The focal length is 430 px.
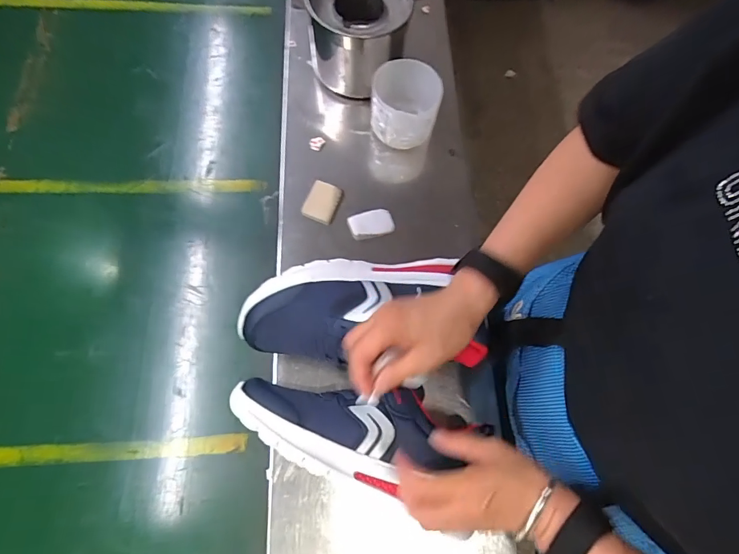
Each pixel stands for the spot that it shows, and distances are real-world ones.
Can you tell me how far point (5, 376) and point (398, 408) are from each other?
459 millimetres

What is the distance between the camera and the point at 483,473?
333 mm

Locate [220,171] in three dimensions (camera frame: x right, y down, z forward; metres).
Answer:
(-0.213, -0.152, 0.631)

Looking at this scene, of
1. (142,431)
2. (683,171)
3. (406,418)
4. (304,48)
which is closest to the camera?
(683,171)

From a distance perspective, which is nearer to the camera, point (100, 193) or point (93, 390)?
point (93, 390)

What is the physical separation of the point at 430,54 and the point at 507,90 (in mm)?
1082

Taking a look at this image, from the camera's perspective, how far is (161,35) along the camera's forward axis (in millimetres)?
723

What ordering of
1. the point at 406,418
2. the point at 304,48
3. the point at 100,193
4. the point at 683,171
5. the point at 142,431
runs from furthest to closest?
the point at 304,48, the point at 100,193, the point at 142,431, the point at 406,418, the point at 683,171

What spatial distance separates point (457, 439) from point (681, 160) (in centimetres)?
26.6

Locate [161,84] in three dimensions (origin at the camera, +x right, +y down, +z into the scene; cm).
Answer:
(-32.7, -30.6, 70.0)

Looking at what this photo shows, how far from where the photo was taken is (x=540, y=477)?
32.6cm

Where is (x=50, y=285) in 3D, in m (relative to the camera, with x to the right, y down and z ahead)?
(-0.398, 0.011, 0.565)

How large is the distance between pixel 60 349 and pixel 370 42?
21.41 inches

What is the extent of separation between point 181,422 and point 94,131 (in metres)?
0.431

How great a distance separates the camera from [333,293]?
1.469ft

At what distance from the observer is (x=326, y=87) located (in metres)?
0.661

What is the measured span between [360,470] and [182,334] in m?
0.293

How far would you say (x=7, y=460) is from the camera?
498 millimetres

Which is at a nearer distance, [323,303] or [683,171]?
[683,171]

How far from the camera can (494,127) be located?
149.3 cm

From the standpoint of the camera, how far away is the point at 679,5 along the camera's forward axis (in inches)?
62.11

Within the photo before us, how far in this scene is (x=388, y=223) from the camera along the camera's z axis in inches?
22.89

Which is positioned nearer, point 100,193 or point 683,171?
point 683,171
